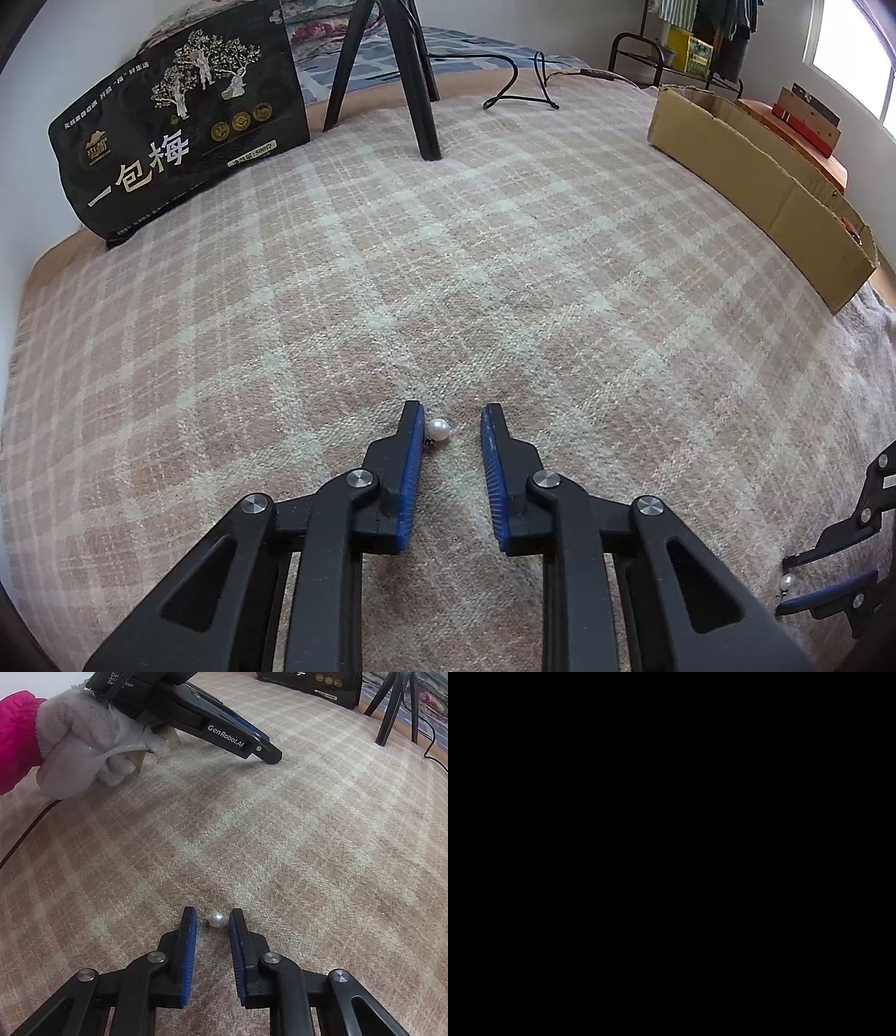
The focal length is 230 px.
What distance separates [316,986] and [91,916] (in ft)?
0.44

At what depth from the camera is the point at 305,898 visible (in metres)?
0.13

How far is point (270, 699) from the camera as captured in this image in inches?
12.55

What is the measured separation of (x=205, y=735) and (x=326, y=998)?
0.15 meters

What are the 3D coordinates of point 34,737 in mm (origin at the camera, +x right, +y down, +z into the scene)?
(-144, -91, 114)

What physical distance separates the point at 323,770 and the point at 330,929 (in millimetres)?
154

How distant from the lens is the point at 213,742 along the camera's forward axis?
137 millimetres

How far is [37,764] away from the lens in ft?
0.45

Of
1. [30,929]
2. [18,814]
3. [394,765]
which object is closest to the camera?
[30,929]

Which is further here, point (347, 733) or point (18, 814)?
point (347, 733)

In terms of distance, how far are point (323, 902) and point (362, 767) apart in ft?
0.58

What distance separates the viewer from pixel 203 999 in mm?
101

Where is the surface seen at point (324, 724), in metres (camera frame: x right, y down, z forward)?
(0.147, -0.184, 0.269)

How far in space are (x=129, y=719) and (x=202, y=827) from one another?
0.09 meters

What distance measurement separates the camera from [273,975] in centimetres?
6.8

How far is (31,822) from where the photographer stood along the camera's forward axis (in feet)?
0.58

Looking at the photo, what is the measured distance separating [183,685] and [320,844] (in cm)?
14.7

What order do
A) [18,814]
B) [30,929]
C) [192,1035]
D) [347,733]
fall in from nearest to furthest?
[192,1035], [30,929], [18,814], [347,733]

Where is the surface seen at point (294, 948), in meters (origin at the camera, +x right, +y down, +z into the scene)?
(0.040, 0.052, 0.115)

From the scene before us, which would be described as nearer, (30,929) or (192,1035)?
(192,1035)

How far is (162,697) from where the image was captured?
10.8 cm

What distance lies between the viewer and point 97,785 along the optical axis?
198 millimetres

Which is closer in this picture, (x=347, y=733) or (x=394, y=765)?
(x=394, y=765)
